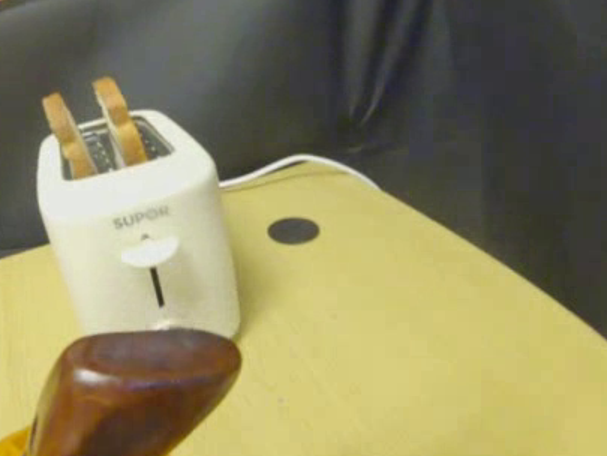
Which is at a greater distance from the camera, the point at (409,93) or the point at (263,321)? The point at (409,93).
How far into the scene is the point at (468,117), counting from the camera? 30.1 inches.
What's the camera's distance to the point at (400,45)? 26.9 inches.
How much deeper does the point at (143,21) sit in the image than the point at (95,273)? 11.0 inches.
Depth to the point at (339,101), please. 27.0 inches.
How much distance lies between the point at (263,321) and the point at (468,117), point to point? 22.4 inches.
